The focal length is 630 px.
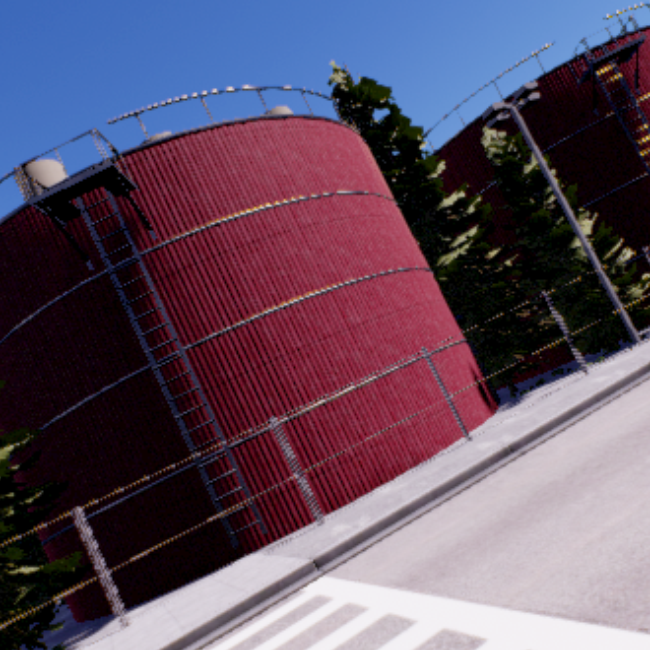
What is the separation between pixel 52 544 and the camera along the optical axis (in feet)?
68.7

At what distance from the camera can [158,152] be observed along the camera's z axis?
1946 centimetres

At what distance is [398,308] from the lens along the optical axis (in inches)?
830

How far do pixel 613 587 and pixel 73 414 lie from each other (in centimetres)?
1699

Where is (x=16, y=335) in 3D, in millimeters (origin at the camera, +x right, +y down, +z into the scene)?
(-9526, 384, 19815)

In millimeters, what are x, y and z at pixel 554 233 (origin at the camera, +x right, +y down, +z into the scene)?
(8931, -3513, 24448)

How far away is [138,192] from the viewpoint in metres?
19.1

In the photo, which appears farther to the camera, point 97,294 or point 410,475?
point 97,294

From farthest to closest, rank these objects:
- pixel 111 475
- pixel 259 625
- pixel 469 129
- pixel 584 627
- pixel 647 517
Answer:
pixel 469 129 > pixel 111 475 > pixel 259 625 > pixel 647 517 > pixel 584 627

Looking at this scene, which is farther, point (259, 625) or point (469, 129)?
point (469, 129)

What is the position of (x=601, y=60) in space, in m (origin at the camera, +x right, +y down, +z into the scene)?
(11.69, -11.12, 26.83)

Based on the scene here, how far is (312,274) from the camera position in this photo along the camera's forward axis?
1970 centimetres

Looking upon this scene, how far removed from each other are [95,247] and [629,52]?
23.7 meters

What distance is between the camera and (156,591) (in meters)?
18.1

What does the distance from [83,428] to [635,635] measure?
17301 millimetres

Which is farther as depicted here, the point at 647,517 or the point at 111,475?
the point at 111,475

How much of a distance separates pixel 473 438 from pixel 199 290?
30.5ft

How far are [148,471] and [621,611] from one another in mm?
15375

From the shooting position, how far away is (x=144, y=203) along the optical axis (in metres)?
19.1

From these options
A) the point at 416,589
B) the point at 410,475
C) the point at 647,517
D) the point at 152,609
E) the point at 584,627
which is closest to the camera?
the point at 584,627

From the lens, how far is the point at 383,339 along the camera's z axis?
20.0 metres

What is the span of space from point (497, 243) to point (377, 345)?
13.6 meters

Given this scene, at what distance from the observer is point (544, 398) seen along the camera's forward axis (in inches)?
788
